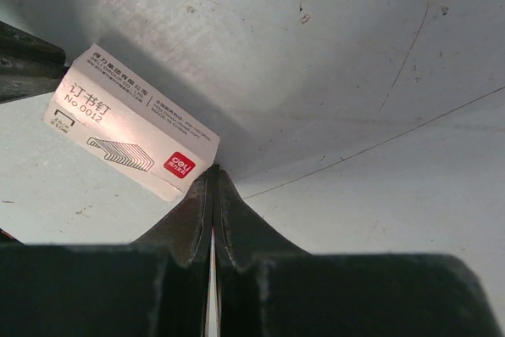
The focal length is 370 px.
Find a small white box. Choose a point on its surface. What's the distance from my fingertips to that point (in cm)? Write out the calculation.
Where the fingertips would meet: at (212, 175), depth ≈ 14.9 cm
Small white box: at (109, 111), depth ≈ 11.5 cm
Ahead = object depth − fingertip depth = 11.5 − 14.9 = -3.4 cm
Right of the fingertips ≈ -3.2 cm
Down from the fingertips ≈ -2.4 cm
Straight-line distance = √(ahead² + right² + down²) = √((-3.4)² + (-3.2)² + (-2.4)²) = 5.2 cm
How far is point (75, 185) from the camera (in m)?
0.168
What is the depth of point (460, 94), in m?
0.114
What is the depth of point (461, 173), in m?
0.132
